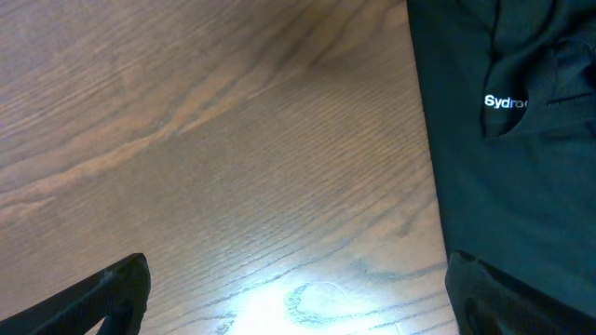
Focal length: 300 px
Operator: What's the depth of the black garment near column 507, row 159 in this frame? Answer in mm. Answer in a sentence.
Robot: The distance between the lens and the black garment near column 507, row 159 is 267 millimeters.
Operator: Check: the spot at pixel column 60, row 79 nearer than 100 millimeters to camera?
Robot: No.
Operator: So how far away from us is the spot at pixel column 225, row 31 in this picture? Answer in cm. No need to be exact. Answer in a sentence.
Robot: From the lens, the spot at pixel column 225, row 31 is about 29 centimeters away.
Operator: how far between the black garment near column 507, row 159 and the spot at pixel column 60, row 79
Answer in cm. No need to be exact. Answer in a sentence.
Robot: The estimated distance from the spot at pixel column 60, row 79 to the black garment near column 507, row 159 is 43 centimeters.
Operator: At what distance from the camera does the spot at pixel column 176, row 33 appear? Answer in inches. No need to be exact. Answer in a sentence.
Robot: Along the camera's viewing axis, the spot at pixel column 176, row 33 is 12 inches out.
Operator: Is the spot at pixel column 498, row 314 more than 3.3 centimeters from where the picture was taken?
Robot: Yes.
